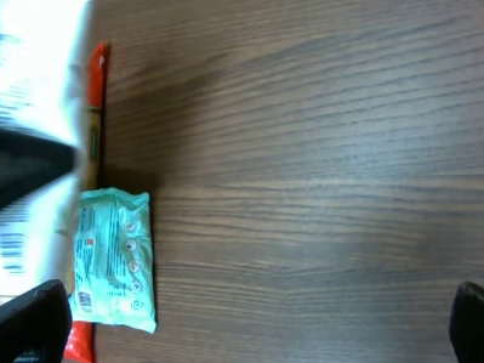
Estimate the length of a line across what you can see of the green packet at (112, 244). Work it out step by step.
True size ≈ 12.7 cm
Endpoints: (112, 188), (112, 324)
Size in the image = 324 − 188 = 136 px
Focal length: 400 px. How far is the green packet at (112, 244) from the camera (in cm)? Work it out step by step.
Depth = focal length × true size ÷ size in the image = 400 × 12.7 ÷ 136 = 37.4 cm
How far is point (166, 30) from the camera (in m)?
0.38
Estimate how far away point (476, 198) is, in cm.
29.4
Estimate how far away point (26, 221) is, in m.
0.22
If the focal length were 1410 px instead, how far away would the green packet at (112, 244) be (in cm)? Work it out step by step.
Depth = focal length × true size ÷ size in the image = 1410 × 12.7 ÷ 136 = 131.7 cm
